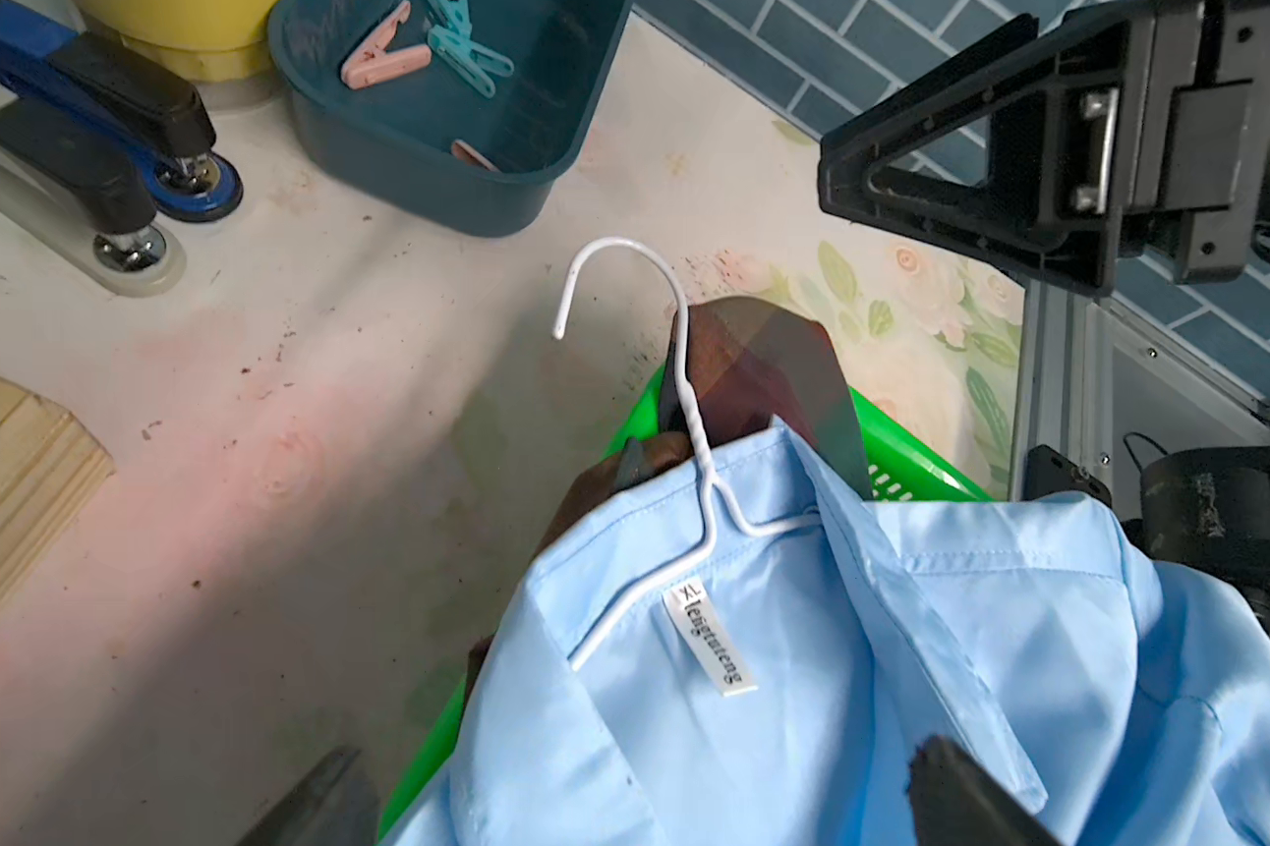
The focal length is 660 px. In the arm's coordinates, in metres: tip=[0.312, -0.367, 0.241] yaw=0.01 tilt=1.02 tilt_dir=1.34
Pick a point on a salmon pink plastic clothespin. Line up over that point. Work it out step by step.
Salmon pink plastic clothespin: pixel (376, 65)
Spot straight below the gripper: (531, 757)
Offset right in the picture ≈ -0.093 m
Offset up in the picture ≈ 0.349 m
Picture right, in the arm's axes = (cos(yaw), sin(yaw)) = (cos(0.01), sin(0.01)) = (1.000, 0.010)
Picture up, in the arm's axes = (-sin(yaw), cos(yaw)) = (-0.010, 1.000)
Move = offset right × picture right + offset up × picture up = -0.093 × (1.000, 0.010) + 0.349 × (-0.010, 1.000) = (-0.096, 0.348) m
Target = tip + move = (0.312, -0.367) + (-0.096, 0.348) = (0.216, -0.019) m
Distance to move = √((-0.096)² + 0.348²) = 0.361 m
Lined up to begin with (within 0.02 m)? 0.361 ≥ 0.02, so no
